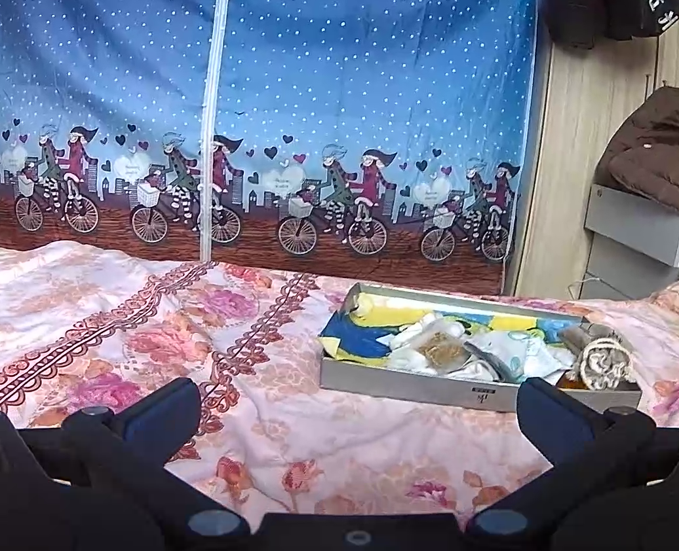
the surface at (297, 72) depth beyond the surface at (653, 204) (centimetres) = 16
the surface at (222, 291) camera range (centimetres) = 75
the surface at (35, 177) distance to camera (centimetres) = 119
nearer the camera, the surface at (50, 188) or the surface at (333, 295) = surface at (333, 295)
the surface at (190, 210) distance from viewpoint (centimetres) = 125
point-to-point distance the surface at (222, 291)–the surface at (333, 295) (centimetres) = 18
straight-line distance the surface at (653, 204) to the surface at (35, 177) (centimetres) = 166
